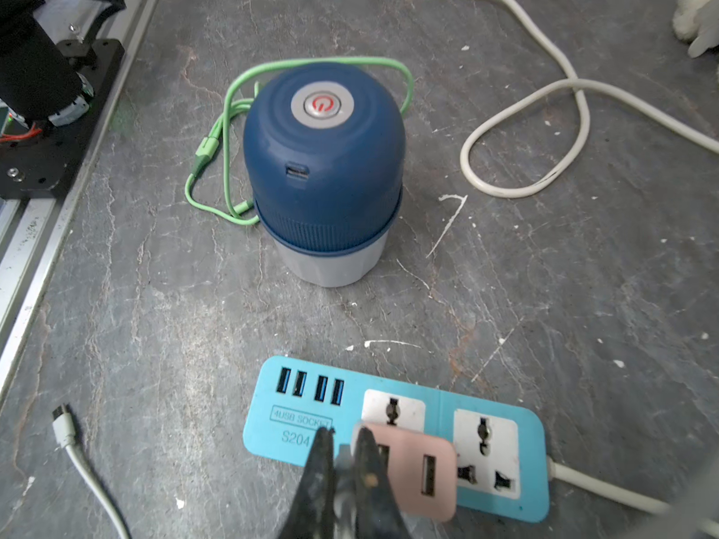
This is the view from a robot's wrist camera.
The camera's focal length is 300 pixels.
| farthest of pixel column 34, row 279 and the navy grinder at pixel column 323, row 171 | Pixel column 34, row 279. |
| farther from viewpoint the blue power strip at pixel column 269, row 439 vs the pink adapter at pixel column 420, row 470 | The blue power strip. |
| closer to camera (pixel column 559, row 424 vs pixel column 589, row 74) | Pixel column 559, row 424. |
